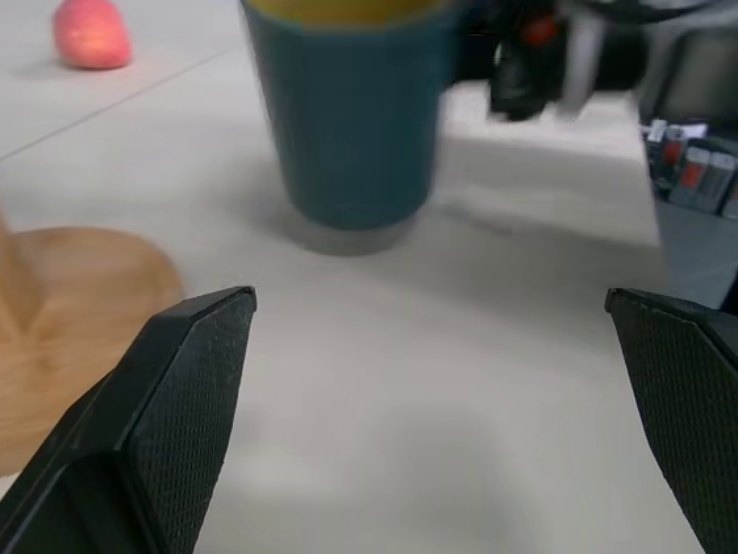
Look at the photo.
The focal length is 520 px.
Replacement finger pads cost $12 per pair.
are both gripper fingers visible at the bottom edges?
Yes, there's one on each side.
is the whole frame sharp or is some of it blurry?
Some of it is blurry, especially the stuff toward the top and right.
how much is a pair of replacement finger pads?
$12 per pair
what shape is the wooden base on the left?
It looks round, like a flat disc, cut off by the frame edge.
How far from the wooden mug tree at (44,334) is point (722,7) (cm)?
29.8
